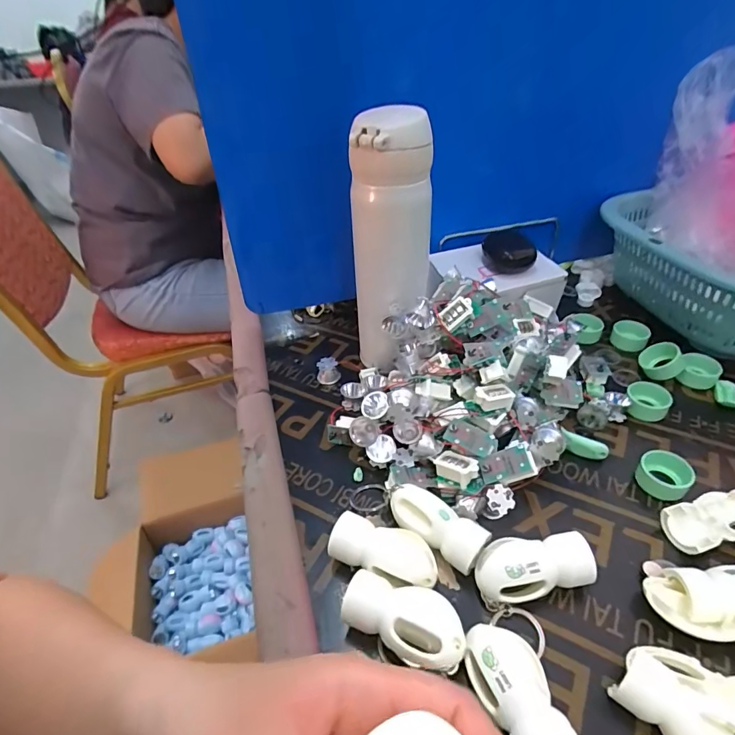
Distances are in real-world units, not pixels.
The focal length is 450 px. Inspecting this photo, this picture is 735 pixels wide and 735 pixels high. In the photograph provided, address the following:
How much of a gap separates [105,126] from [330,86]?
2.371 ft

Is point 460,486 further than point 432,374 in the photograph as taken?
No

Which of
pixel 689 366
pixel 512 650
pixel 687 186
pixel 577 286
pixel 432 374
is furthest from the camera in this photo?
pixel 577 286

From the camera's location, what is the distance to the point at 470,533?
0.278 m

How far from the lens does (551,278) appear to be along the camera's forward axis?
1.459 feet

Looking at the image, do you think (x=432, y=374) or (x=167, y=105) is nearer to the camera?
(x=432, y=374)

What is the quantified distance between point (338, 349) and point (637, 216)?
0.384m

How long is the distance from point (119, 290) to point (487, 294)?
83.4 centimetres

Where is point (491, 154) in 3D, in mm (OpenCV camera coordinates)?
(134, -231, 489)

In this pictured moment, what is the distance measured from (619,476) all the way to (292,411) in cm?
26.8

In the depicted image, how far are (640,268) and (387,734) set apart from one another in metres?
0.496

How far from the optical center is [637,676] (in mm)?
219

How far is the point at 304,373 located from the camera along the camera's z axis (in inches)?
17.58

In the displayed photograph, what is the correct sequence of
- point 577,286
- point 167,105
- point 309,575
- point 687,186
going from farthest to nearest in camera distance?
1. point 167,105
2. point 577,286
3. point 687,186
4. point 309,575

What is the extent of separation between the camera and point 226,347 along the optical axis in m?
1.037

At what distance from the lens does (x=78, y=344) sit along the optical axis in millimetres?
1782

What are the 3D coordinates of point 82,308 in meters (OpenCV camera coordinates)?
(-1.088, -0.224, 1.721)

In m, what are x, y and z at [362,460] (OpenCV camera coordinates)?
(-0.004, 0.074, 0.357)

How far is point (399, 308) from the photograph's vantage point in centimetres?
38.1

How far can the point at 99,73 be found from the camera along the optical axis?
2.703 feet

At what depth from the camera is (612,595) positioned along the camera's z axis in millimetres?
271

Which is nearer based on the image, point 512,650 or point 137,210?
point 512,650

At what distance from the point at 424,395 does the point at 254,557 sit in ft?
0.531
